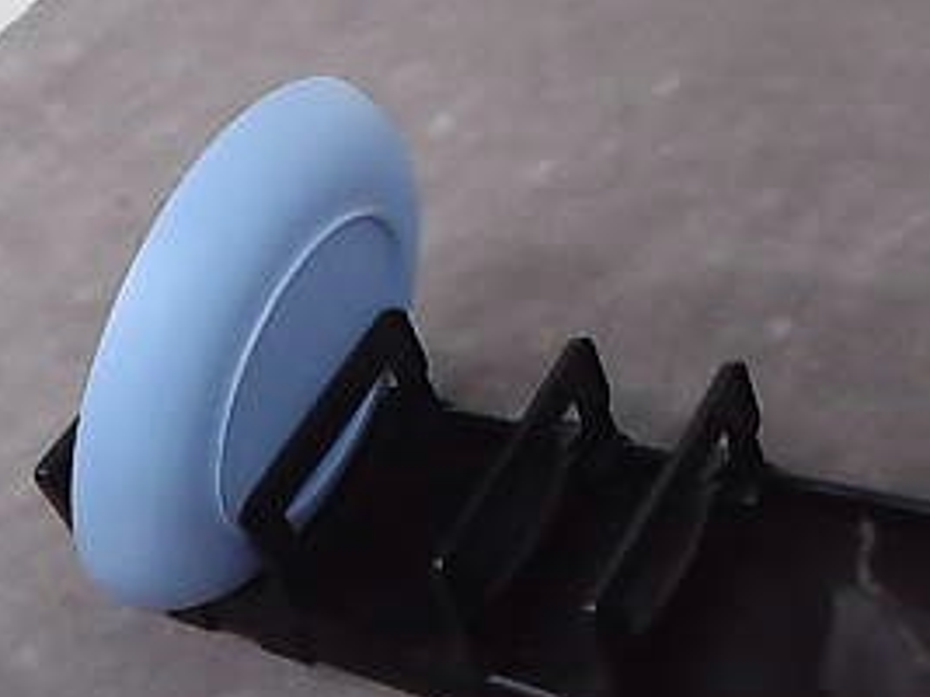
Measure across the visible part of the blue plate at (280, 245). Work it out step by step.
True size: about 18.5 cm
Opposite edges: (96, 581), (374, 105)
Apparent size = sqrt((374 - 96)^2 + (581 - 105)^2) = 551 px
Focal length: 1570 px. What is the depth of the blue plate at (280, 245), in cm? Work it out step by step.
Distance = focal length * true size / apparent size = 1570 * 18.5 / 551 = 52.7 cm
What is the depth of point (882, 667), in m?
0.109
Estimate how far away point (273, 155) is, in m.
0.496
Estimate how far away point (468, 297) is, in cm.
69.4
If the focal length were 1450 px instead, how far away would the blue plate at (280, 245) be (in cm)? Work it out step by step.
Distance = focal length * true size / apparent size = 1450 * 18.5 / 551 = 48.7 cm
